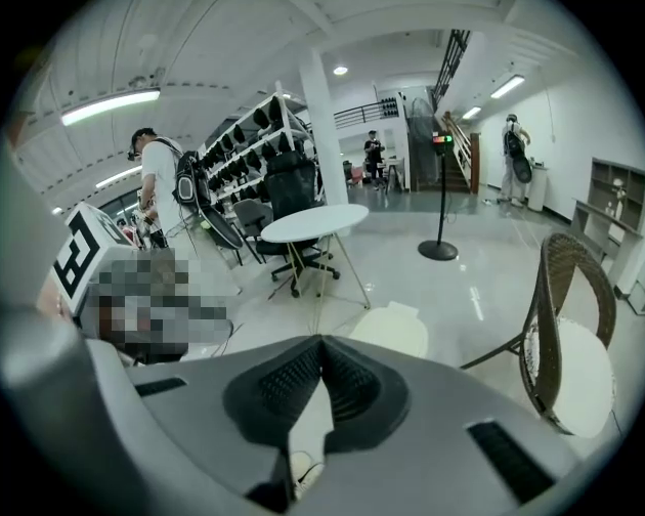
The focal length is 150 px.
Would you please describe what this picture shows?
A fisheye view of a bright indoor space with a shiny floor, where a few people are standing among tables, chairs and shelves, with a gripper in the foreground.
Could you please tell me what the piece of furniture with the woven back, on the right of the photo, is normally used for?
It is a chair, normally used for sitting on.
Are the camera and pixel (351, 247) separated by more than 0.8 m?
yes
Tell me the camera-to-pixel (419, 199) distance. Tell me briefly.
From the viewpoint of this photo, pixel (419, 199) is 2.33 m away.
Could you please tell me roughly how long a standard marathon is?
About 42.2 kilometres
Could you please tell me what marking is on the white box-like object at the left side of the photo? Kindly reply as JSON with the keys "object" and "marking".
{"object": "white box-like object", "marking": "black, blocky square pattern like a fiducial marker"}
